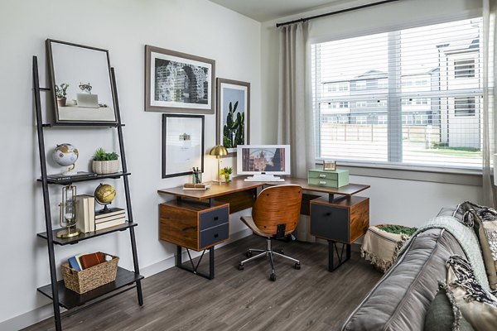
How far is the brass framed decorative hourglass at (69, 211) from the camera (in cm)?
245.3
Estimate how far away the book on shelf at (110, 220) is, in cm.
261.6
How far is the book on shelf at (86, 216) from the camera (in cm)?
246.8
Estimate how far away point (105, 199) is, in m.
2.654
